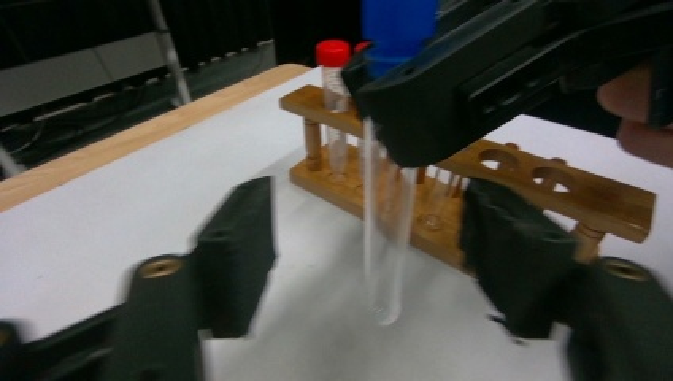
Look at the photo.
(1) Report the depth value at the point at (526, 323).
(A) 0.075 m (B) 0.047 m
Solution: (A)
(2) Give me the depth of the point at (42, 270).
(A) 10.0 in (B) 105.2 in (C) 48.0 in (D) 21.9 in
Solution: (A)
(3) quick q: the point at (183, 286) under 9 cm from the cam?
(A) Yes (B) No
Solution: (A)
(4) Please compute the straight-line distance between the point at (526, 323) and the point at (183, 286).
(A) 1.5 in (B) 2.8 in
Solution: (B)
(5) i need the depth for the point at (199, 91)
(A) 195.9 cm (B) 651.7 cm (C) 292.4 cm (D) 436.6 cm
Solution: (A)
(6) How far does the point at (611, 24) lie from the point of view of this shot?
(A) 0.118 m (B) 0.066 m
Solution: (B)
